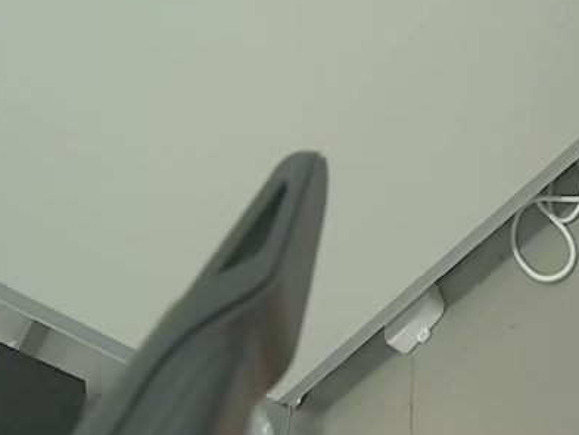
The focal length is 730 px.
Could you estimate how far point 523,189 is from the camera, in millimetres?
836mm from the camera.
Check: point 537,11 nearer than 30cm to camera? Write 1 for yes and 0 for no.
0
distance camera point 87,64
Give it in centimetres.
About 79.3cm.
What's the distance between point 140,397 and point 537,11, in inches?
About 28.1in apart.
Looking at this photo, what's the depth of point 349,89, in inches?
Depth: 30.6in.
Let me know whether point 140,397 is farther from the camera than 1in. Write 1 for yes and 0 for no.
1
